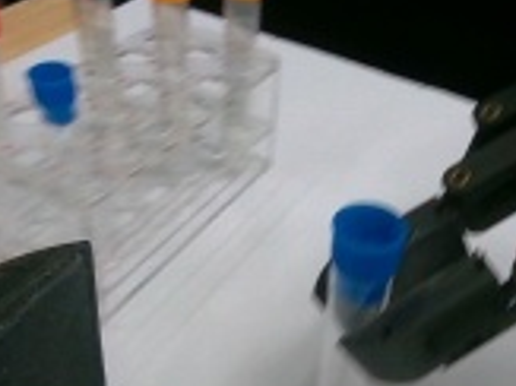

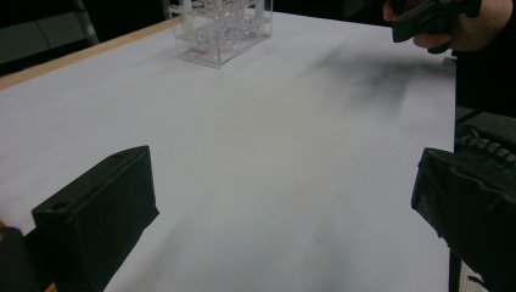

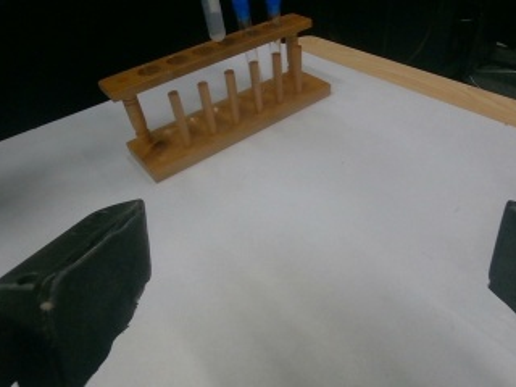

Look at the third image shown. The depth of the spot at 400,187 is 0.305 metres.
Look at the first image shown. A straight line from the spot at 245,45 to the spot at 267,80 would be 0.040 metres long.
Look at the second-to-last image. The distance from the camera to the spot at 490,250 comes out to 0.063 metres.
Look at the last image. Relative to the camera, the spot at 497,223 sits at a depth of 0.263 metres.
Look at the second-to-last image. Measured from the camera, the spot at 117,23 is 2.145 metres away.
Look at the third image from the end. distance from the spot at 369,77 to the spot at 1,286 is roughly 0.464 metres
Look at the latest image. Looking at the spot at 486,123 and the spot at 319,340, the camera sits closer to the spot at 319,340.
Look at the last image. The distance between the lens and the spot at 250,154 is 0.367 metres.
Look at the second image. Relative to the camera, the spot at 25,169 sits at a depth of 0.228 metres.
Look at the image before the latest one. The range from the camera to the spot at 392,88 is 0.331 metres.
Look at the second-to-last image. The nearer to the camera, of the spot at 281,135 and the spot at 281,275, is the spot at 281,275.
